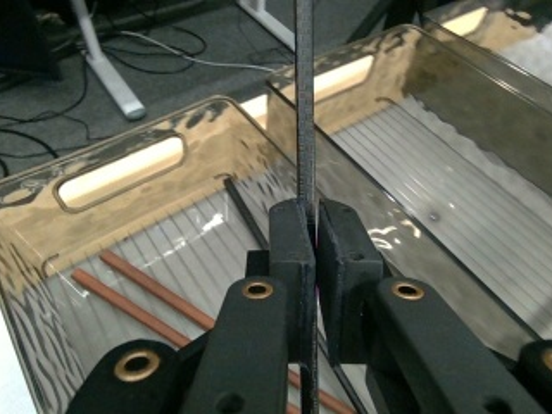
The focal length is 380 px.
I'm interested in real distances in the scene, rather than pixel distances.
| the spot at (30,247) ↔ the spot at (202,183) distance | 11.9 centimetres |
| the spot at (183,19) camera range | 165.1 centimetres |
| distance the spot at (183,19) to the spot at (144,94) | 51.4 centimetres |
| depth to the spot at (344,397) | 21.1 centimetres |
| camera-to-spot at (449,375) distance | 5.2 centimetres |
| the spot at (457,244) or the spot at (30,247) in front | the spot at (30,247) |
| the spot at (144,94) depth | 136.0 centimetres |
